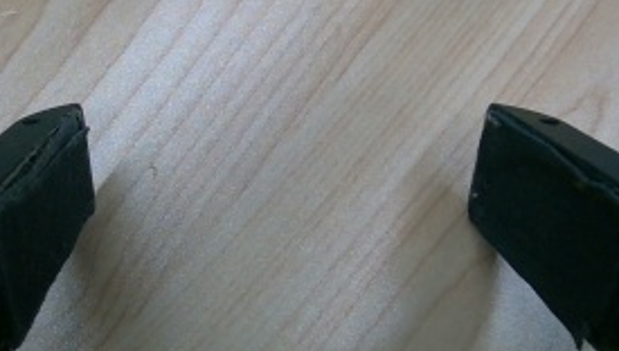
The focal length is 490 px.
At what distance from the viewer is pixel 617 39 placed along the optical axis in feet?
0.42

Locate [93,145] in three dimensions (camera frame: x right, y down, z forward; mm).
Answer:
(-47, -7, 102)

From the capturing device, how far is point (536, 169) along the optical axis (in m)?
0.07

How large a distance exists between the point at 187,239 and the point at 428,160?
0.177ft

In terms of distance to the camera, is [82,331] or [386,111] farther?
[386,111]

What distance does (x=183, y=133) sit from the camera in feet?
0.34

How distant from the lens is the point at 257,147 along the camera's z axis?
0.348ft

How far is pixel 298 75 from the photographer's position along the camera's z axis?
11.4cm

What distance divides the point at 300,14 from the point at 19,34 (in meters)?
0.07

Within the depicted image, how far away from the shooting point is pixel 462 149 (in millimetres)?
112

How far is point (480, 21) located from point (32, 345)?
12.3 centimetres

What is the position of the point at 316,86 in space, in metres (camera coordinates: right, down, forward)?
(0.001, -0.021, 0.113)

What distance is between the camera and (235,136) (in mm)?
106

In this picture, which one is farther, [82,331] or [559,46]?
[559,46]

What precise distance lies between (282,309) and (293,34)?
0.06 meters

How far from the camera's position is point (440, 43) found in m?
0.12

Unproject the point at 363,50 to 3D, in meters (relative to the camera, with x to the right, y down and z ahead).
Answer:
(0.013, -0.030, 0.118)

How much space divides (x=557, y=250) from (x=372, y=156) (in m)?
0.04

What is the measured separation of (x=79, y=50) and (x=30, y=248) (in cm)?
6.1

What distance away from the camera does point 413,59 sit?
4.68 inches

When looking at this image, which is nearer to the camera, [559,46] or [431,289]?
[431,289]
